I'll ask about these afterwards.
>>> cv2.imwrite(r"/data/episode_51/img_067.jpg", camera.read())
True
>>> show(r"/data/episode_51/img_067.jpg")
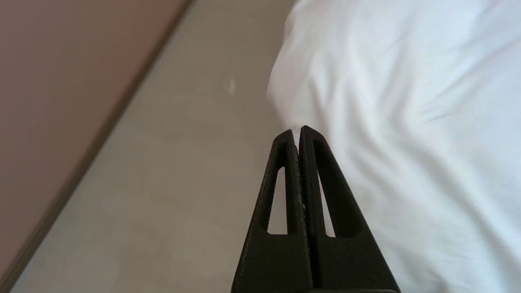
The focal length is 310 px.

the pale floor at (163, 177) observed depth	0.981 m
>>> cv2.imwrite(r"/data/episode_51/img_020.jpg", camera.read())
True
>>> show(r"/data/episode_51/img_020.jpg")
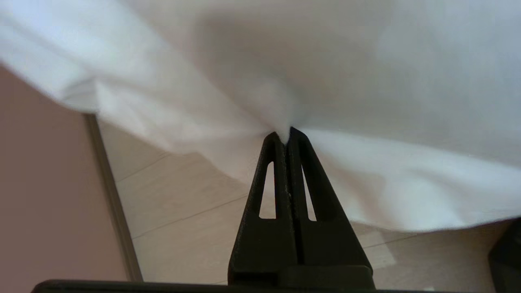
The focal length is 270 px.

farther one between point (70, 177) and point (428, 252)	Point (70, 177)
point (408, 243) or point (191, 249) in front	Point (408, 243)
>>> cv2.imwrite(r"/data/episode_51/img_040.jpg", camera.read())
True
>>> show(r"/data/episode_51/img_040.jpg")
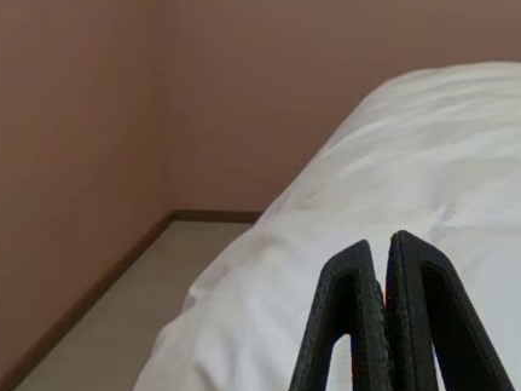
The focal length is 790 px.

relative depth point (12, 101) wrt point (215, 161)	-0.857 m
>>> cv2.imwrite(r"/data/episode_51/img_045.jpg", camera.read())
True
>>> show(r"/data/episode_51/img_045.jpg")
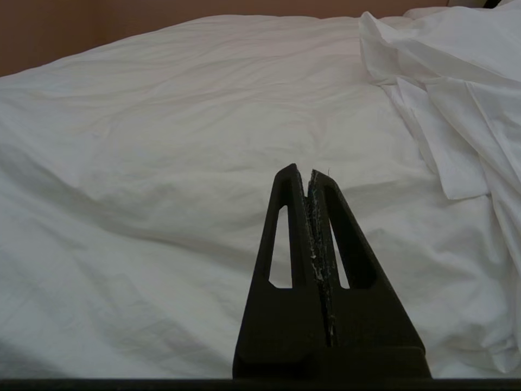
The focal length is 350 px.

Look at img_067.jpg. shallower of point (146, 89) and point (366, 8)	Point (366, 8)
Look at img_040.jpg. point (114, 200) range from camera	2.174 m
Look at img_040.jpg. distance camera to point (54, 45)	1.862 m
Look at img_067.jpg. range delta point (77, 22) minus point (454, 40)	0.539 m
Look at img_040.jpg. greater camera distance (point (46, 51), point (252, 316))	Point (46, 51)
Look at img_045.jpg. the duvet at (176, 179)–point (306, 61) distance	0.469 m
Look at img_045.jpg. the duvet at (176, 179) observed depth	0.403 m
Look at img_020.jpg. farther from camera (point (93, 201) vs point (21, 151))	Point (93, 201)
